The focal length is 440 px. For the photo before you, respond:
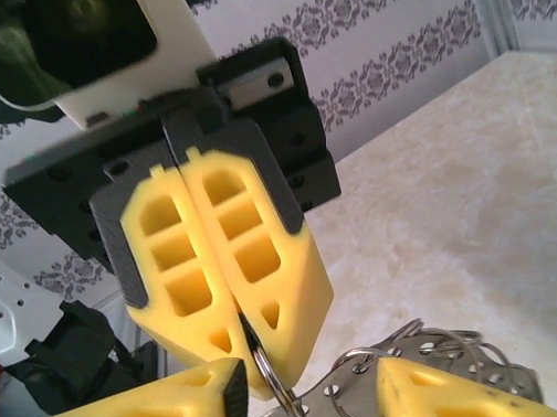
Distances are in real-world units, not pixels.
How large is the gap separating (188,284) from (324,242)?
0.461 meters

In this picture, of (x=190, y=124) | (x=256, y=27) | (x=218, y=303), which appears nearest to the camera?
(x=218, y=303)

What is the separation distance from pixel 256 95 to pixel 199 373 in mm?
101

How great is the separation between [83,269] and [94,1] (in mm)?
721

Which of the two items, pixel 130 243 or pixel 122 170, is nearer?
pixel 130 243

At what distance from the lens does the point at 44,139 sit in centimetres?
66.0

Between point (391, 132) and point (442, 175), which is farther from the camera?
point (391, 132)

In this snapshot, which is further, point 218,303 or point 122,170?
point 122,170

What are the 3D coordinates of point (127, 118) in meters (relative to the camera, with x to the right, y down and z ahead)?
(-0.049, -0.029, 0.144)

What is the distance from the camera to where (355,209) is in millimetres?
590

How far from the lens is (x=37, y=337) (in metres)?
0.406

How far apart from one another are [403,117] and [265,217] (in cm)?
73.1

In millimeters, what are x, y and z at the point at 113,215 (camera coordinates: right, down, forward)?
(-46, 2, 125)

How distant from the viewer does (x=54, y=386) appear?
0.412 meters

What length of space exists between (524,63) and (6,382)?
949mm

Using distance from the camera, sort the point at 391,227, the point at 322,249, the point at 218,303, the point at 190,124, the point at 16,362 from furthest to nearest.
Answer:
the point at 322,249 → the point at 391,227 → the point at 16,362 → the point at 190,124 → the point at 218,303

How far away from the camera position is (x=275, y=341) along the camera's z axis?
10.6cm

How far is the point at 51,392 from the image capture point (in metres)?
0.414

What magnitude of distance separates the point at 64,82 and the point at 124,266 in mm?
52

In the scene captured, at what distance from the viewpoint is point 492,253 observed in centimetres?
40.3

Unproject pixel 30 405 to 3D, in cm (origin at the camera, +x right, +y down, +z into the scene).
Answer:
(-34.4, 27.4, 61.8)

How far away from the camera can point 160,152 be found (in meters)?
0.136

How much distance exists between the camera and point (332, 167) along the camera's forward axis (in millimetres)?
173
